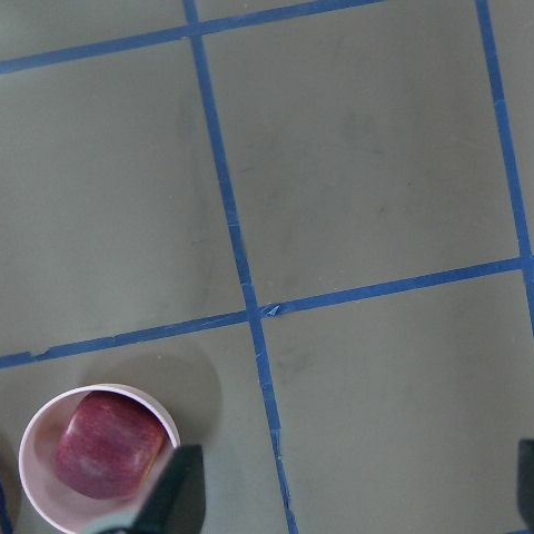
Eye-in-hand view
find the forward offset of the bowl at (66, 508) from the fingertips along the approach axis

Around 9 in to go.

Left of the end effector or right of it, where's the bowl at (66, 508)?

Going by the photo, left.

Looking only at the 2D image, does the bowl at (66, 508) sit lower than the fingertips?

Yes.

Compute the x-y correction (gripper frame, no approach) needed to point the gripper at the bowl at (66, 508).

Shift 8 in left and 6 in down.

